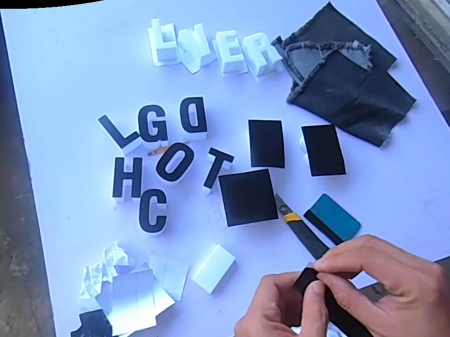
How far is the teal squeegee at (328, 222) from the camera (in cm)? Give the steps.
Endpoints: (314, 203), (353, 237)
True size ~ 10.8 cm
Size in pixels = sqrt((353 - 314)**2 + (237 - 203)**2) = 52 px
Focal length ~ 330 px
Depth = focal length * true size / size in pixels = 330 * 10.8 / 52 = 68.5 cm
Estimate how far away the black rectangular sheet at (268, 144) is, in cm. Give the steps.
Endpoints: (266, 120), (266, 167)
True size ~ 9.9 cm
Size in pixels = 167 - 120 = 47 px
Depth = focal length * true size / size in pixels = 330 * 9.9 / 47 = 69.5 cm
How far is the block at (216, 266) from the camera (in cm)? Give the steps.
Endpoints: (226, 250), (200, 287)
True size ~ 8.5 cm
Size in pixels = sqrt((226 - 200)**2 + (287 - 250)**2) = 45 px
Depth = focal length * true size / size in pixels = 330 * 8.5 / 45 = 62.3 cm
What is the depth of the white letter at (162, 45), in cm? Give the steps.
Endpoints: (157, 18), (165, 65)
True size ~ 11.3 cm
Size in pixels = sqrt((165 - 157)**2 + (65 - 18)**2) = 48 px
Depth = focal length * true size / size in pixels = 330 * 11.3 / 48 = 77.7 cm
